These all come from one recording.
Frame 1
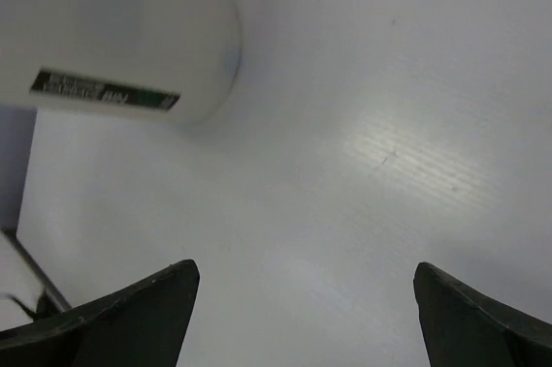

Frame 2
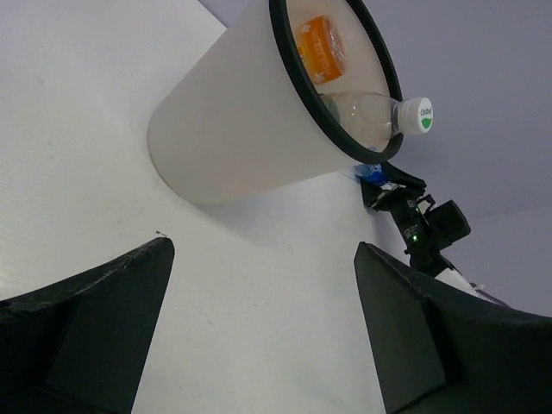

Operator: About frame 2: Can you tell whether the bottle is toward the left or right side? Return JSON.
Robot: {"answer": "right"}
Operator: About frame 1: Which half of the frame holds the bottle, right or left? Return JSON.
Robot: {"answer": "left"}
